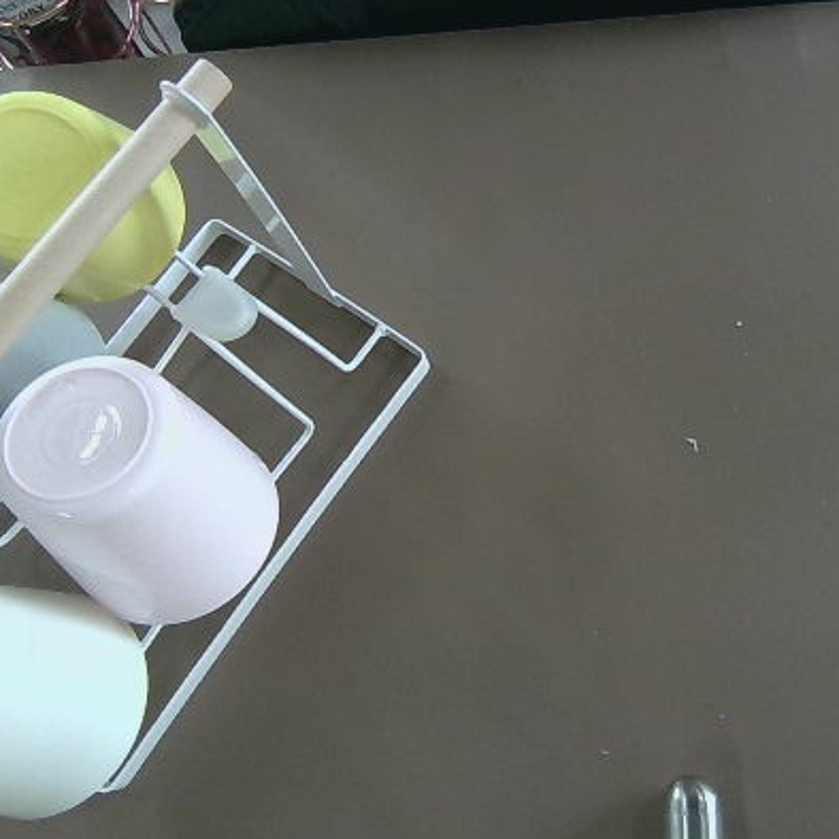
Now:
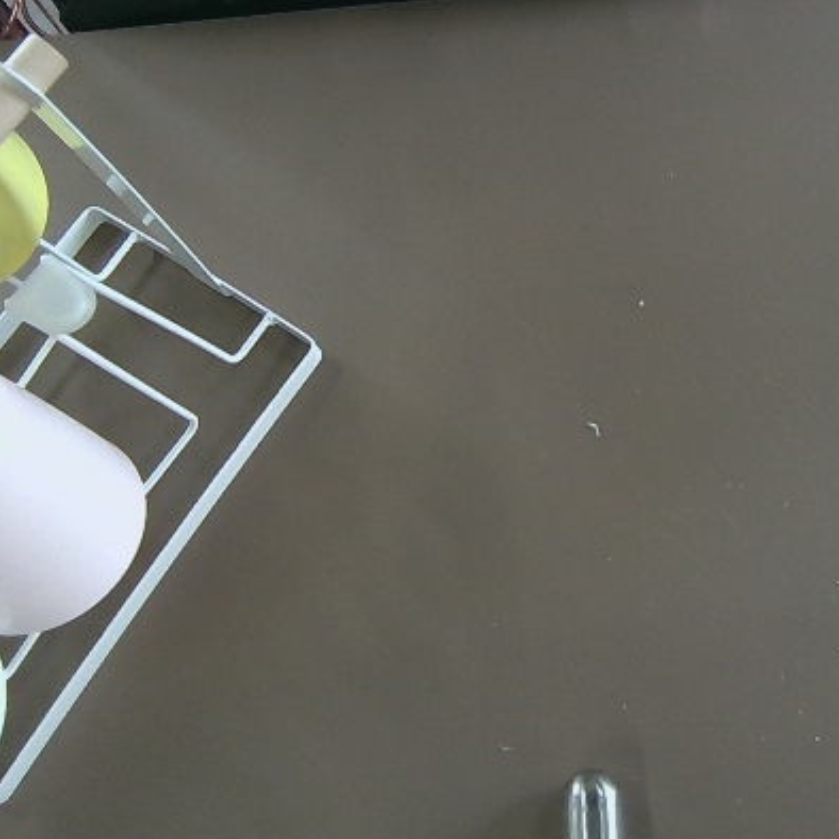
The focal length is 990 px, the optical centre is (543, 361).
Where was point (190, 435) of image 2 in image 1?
[307, 438]
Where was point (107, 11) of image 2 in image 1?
[226, 33]
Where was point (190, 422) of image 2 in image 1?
[307, 426]
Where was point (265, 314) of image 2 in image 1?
[377, 325]
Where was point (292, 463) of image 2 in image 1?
[401, 469]
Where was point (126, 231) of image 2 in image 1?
[245, 243]
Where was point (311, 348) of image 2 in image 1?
[421, 359]
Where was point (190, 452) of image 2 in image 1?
[307, 454]
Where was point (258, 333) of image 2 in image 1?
[371, 344]
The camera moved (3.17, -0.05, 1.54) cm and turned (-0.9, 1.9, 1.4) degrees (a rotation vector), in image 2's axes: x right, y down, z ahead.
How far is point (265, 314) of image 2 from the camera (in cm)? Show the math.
Match in image 1: (377, 325)
Lens distortion: small
With the camera's turn undone = (377, 325) rotated by (0.9, -1.9, -1.4) degrees = (342, 314)
Shift in x = 342 − 265 = 77 px
Pixels from centre = 342 − 543 = -201 px
Depth = (focal length × move right − pixels from centre × move ahead) ÷ shift = (990 × 3.17 − (-201) × 1.54) ÷ 77 = (3138.3 − (-309.54)) ÷ 77 = 3447.84 ÷ 77 = 44.8 cm
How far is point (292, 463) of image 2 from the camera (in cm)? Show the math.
Match in image 1: (401, 469)
Lens distortion: small
With the camera's turn undone = (401, 469) rotated by (0.9, -1.9, -1.4) degrees = (370, 458)
Shift in x = 370 − 292 = 78 px
Pixels from centre = 370 − 543 = -173 px
Depth = (focal length × move right − pixels from centre × move ahead) ÷ shift = (990 × 3.17 − (-173) × 1.54) ÷ 78 = (3138.3 − (-266.42)) ÷ 78 = 3404.72 ÷ 78 = 43.7 cm
